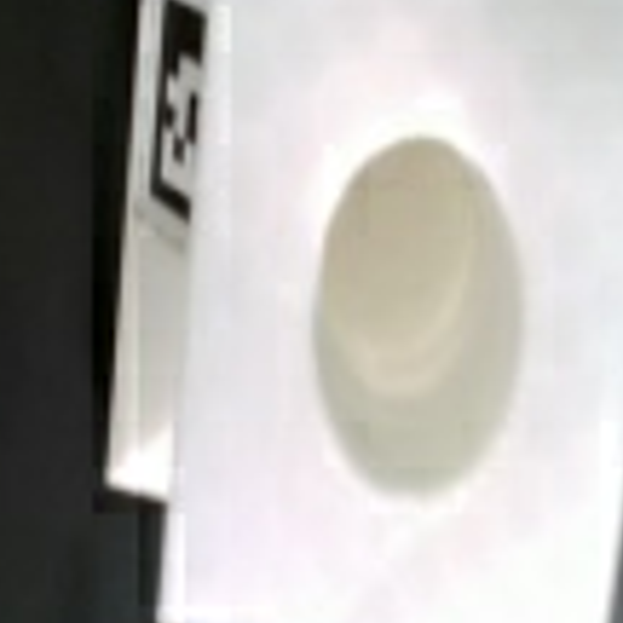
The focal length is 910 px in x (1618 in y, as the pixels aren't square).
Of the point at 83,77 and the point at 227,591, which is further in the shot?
the point at 83,77

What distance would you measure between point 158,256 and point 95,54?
0.083ft

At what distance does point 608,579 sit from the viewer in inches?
4.54

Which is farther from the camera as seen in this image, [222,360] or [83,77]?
[83,77]

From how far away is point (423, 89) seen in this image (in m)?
0.106

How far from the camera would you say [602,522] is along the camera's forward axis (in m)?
0.114

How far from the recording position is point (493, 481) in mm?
113

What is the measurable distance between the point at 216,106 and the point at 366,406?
0.034 m

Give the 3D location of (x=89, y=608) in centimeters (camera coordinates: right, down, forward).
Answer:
(-4.5, 3.4, 18.3)

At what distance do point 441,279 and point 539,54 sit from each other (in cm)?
3.3

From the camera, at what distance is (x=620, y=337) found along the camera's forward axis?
0.363 feet

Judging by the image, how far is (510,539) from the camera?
0.374 ft

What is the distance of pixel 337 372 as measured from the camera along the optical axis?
12.2 centimetres

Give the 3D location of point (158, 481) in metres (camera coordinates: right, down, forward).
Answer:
(-0.028, 0.018, 0.167)

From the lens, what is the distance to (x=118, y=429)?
0.166 m

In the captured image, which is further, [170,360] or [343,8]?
[170,360]

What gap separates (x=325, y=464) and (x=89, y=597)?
0.287 feet

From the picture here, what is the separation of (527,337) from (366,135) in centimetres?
2.4

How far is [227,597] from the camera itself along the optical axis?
11.2cm

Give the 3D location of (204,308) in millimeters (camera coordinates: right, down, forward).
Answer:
(-13, 0, 108)
